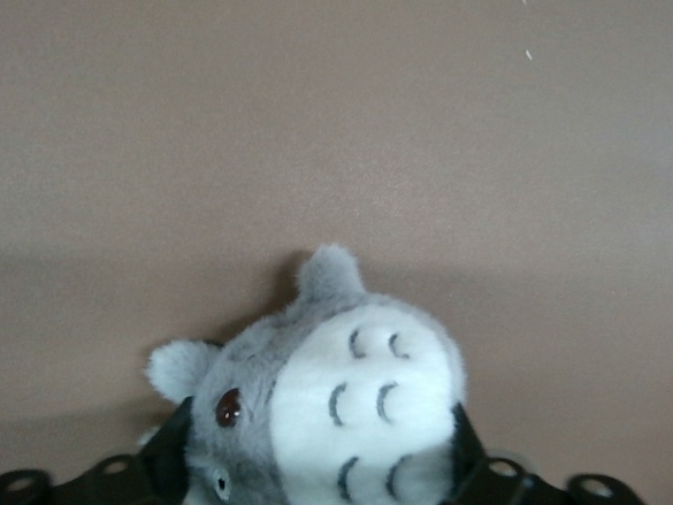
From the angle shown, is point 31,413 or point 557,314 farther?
point 557,314

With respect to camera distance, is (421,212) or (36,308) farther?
(421,212)

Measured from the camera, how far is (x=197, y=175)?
0.158 meters

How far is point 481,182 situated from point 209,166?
11.6 centimetres

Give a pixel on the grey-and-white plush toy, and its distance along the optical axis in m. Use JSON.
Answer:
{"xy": [324, 411], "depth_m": 0.114}

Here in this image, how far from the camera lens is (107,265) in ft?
0.492

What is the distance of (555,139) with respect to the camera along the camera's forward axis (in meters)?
0.211

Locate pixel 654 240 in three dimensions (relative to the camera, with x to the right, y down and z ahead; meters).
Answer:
(0.173, -0.006, 0.236)

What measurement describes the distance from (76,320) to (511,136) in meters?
0.190

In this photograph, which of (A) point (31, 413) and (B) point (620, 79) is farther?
(B) point (620, 79)

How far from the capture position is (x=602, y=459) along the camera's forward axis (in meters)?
0.229

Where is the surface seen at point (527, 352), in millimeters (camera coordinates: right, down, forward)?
(92, 48, 210)

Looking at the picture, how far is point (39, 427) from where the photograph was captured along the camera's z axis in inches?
5.71

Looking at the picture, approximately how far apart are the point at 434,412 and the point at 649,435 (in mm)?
203

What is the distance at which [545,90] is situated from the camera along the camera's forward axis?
0.208 metres

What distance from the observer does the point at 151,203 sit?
15.4 centimetres

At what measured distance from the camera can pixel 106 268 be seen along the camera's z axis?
15.0 centimetres

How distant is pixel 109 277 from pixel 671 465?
1.012 feet
